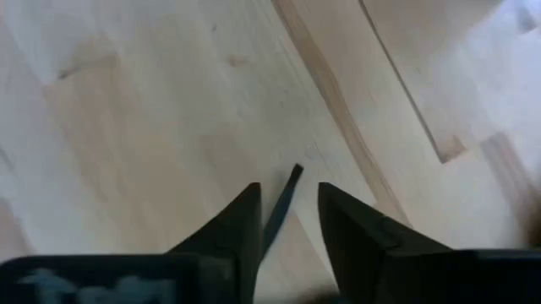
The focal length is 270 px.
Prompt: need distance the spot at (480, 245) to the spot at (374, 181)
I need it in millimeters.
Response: Measured point to point, the spot at (480, 245) and the spot at (374, 181) are 74mm apart.

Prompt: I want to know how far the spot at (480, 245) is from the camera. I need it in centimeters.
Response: The distance from the camera to the spot at (480, 245) is 15.9cm.

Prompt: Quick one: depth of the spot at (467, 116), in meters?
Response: From the viewpoint of this photo, the spot at (467, 116) is 0.156m away.

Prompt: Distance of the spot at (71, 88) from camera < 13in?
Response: yes

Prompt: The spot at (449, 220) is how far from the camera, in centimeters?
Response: The spot at (449, 220) appears at a camera distance of 15.7cm.

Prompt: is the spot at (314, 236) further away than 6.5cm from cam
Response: yes

